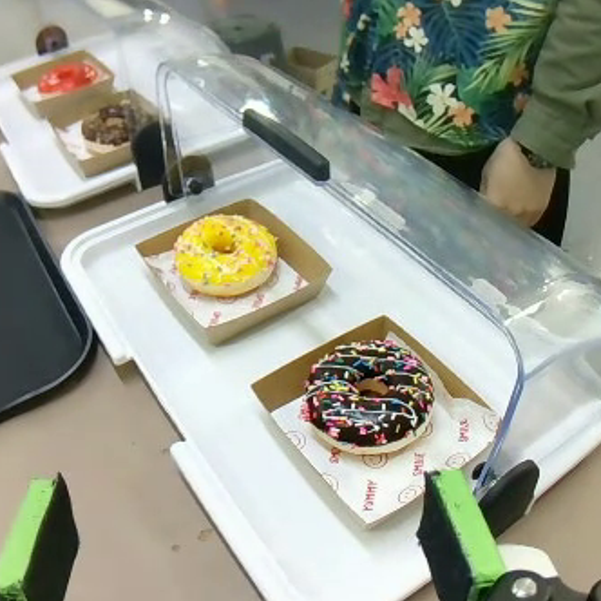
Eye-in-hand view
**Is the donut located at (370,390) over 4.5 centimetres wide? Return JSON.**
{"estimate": true}

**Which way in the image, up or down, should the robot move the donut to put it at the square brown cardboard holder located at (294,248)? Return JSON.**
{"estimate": "up"}

